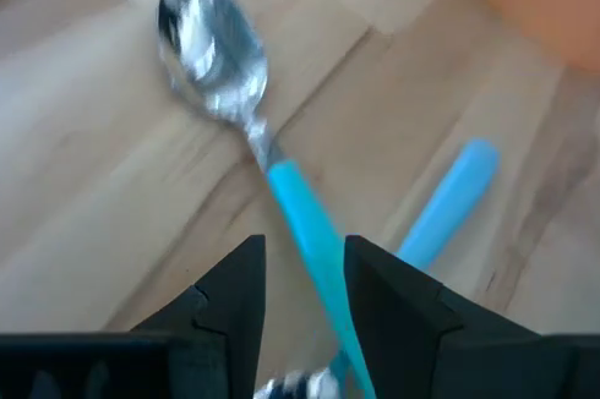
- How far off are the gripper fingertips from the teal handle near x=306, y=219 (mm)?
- around 30mm
